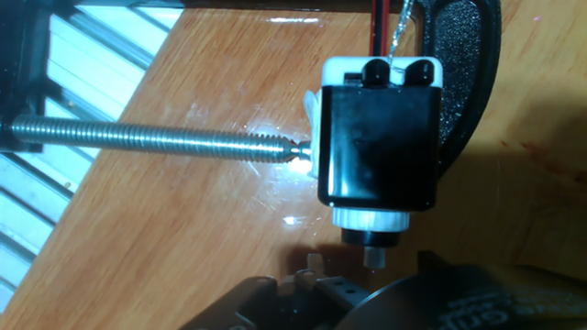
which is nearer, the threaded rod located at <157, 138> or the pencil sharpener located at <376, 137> The nearer one is the pencil sharpener.
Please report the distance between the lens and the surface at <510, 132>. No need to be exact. Estimated at 23 centimetres.
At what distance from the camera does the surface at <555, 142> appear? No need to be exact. Roughly 23 centimetres from the viewpoint.
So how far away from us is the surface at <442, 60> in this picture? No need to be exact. The camera is 21 centimetres from the surface at <442, 60>.
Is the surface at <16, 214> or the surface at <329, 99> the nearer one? The surface at <329, 99>, it seems.
